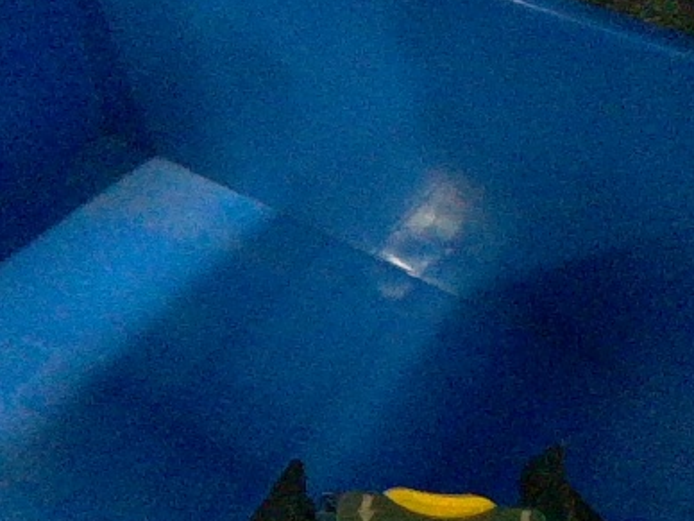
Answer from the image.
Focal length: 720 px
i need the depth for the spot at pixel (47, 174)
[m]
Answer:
From the lens, the spot at pixel (47, 174) is about 0.448 m away.
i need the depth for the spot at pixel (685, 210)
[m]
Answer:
From the lens, the spot at pixel (685, 210) is about 0.293 m away.
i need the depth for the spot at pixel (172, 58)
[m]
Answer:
From the lens, the spot at pixel (172, 58) is about 0.415 m away.
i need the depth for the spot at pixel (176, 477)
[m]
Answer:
From the lens, the spot at pixel (176, 477) is about 0.305 m away.
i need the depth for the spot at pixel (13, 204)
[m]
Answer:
From the lens, the spot at pixel (13, 204) is about 0.427 m away.
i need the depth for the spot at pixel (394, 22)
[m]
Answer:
From the lens, the spot at pixel (394, 22) is about 0.323 m away.
